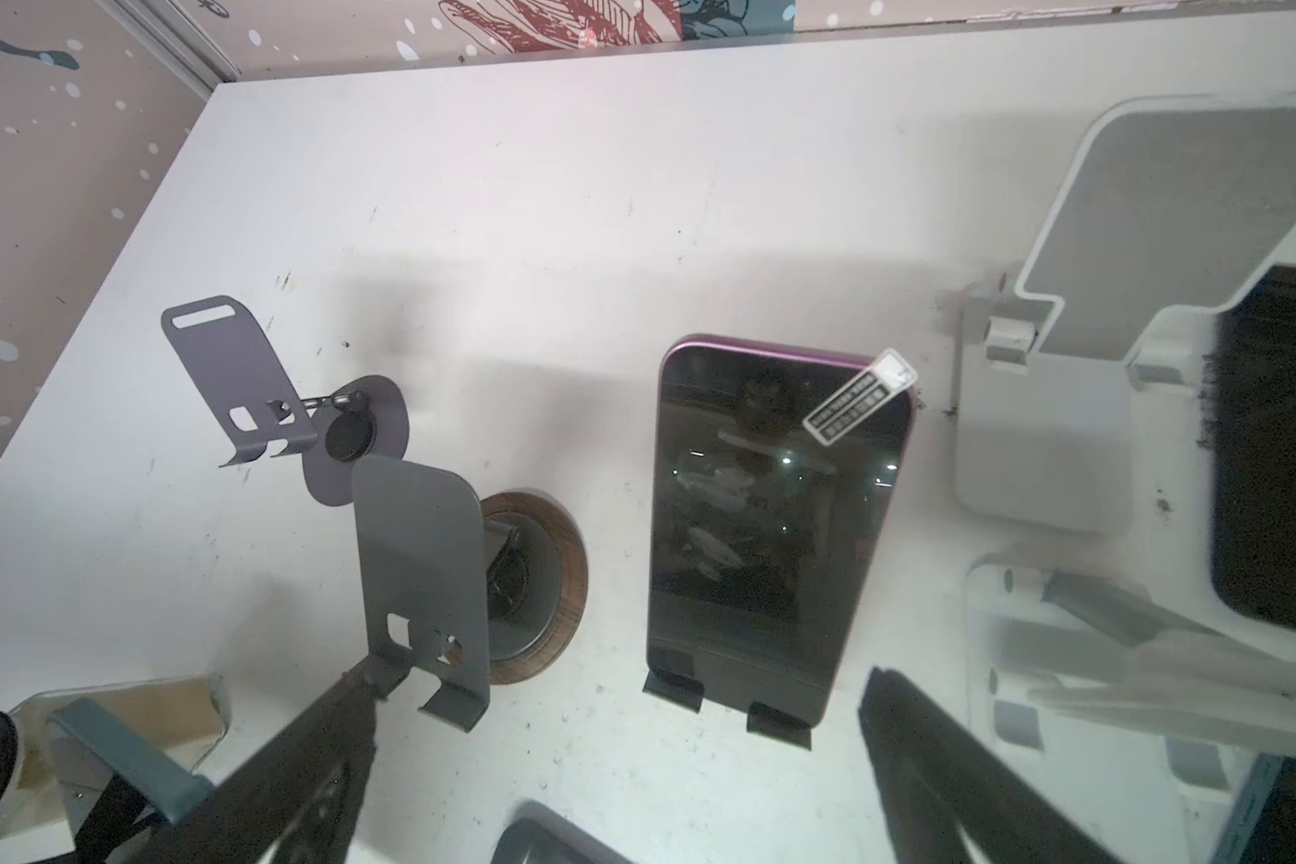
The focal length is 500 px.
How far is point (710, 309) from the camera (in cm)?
30.1
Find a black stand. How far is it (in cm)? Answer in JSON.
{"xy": [672, 687], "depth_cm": 21.3}
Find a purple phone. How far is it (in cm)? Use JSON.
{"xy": [777, 527], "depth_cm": 16.1}
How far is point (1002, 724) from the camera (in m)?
0.182
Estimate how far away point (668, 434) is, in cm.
16.1
